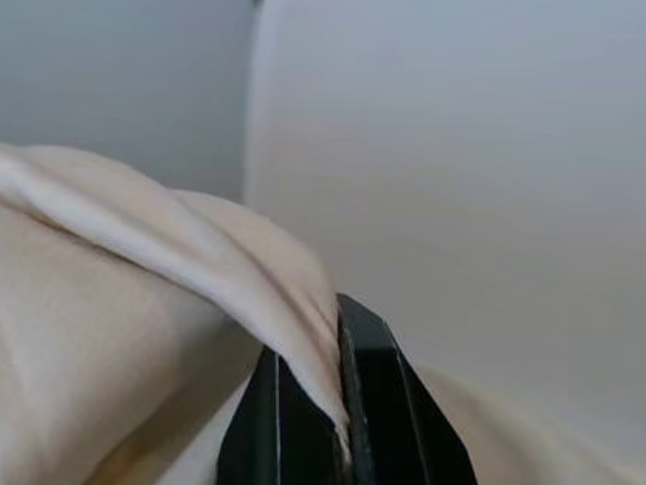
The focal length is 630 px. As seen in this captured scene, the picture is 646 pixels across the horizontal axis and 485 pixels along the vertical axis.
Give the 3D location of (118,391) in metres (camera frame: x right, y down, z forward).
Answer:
(-0.028, 0.020, 0.084)

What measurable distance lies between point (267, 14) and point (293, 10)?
1.9cm

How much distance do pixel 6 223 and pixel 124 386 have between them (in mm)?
33

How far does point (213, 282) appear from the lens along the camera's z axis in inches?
3.45

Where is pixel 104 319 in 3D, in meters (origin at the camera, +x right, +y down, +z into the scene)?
(-0.031, 0.011, 0.086)

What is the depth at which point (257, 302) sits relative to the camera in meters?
0.086

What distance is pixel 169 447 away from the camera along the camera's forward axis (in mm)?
90

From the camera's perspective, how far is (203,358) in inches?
3.65

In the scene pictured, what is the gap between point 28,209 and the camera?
0.096 meters

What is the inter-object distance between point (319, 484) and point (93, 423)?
1.27 inches

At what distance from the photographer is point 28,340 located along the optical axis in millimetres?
82

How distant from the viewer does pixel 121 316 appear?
0.087 meters

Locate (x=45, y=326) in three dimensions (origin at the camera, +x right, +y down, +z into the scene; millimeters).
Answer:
(-38, 11, 83)

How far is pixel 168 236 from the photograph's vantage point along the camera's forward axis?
9.2cm

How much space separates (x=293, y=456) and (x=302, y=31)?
31.3 centimetres

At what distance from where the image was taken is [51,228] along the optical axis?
9.6 centimetres

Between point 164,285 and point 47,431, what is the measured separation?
25 mm

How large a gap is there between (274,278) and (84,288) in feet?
0.090
